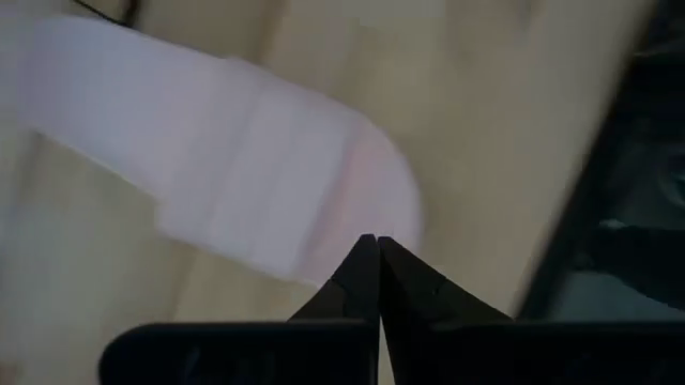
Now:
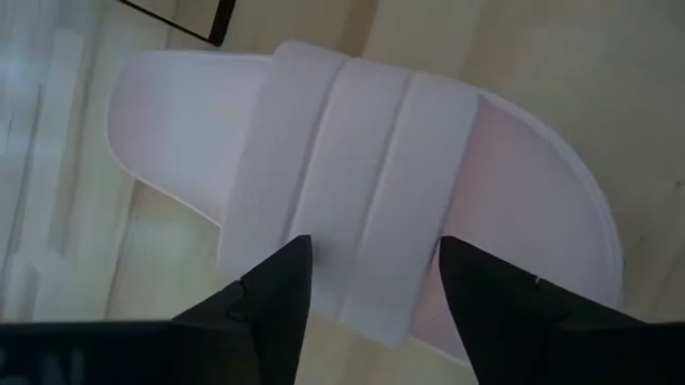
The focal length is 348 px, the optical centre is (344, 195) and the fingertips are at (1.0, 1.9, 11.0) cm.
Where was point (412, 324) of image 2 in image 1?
[297, 263]
